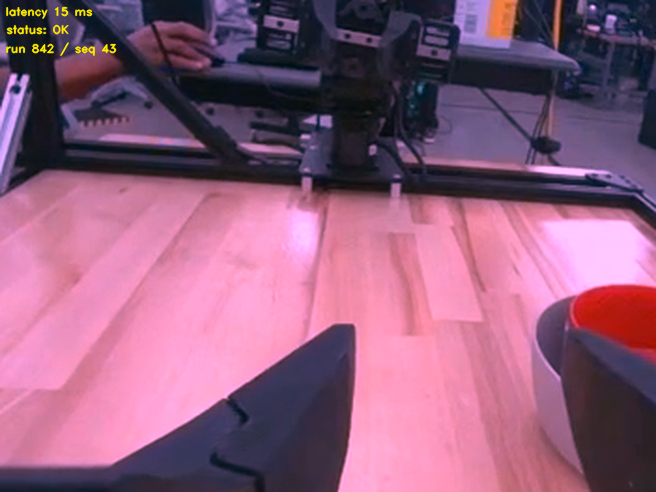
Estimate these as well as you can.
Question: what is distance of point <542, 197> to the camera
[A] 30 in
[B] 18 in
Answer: [A] 30 in

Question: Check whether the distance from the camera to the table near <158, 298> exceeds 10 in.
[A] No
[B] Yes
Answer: [B] Yes

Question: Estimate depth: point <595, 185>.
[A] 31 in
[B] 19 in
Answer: [A] 31 in

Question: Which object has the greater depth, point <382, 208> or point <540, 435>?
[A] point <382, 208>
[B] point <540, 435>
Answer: [A] point <382, 208>

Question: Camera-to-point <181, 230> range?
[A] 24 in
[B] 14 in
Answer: [A] 24 in

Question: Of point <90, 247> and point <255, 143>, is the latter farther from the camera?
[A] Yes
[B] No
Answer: [A] Yes

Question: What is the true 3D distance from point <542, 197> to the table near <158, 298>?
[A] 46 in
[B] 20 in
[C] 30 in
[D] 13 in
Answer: [B] 20 in

